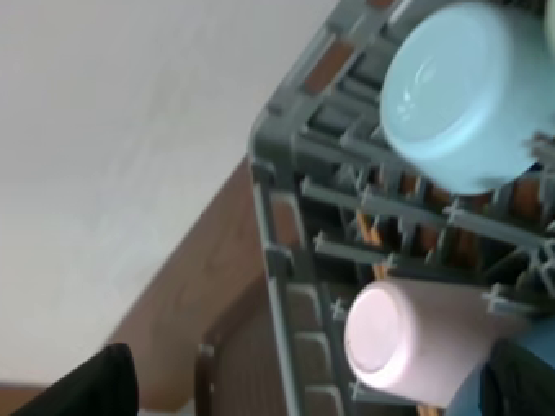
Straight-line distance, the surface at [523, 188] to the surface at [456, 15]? Looks like 4.6 in.
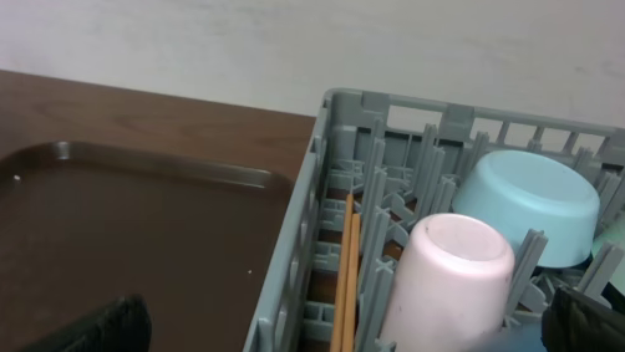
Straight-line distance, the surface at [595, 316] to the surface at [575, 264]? Looks like 10.7 in.
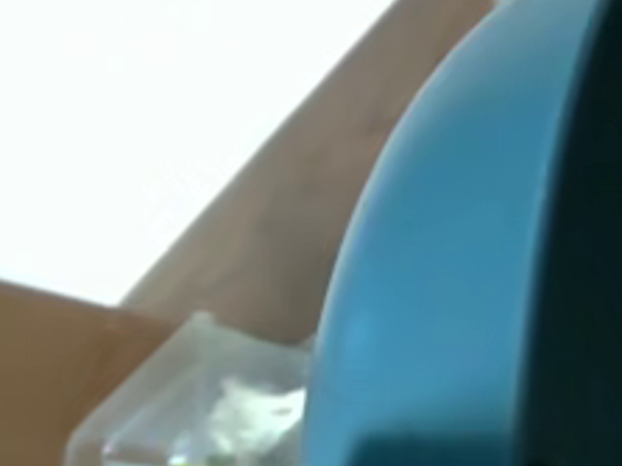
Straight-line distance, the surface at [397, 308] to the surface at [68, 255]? Looks like 45.6 in.
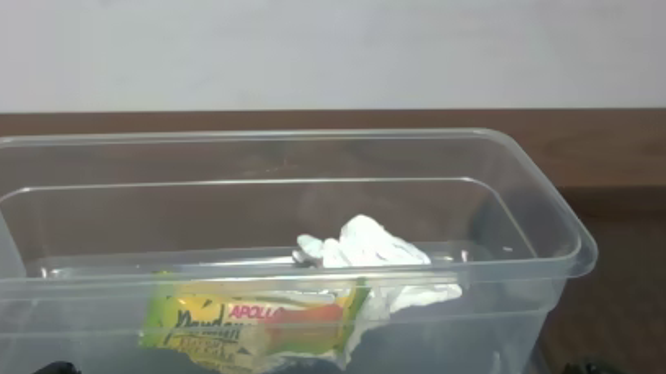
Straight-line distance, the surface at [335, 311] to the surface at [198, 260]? Looks like 6.4 in.
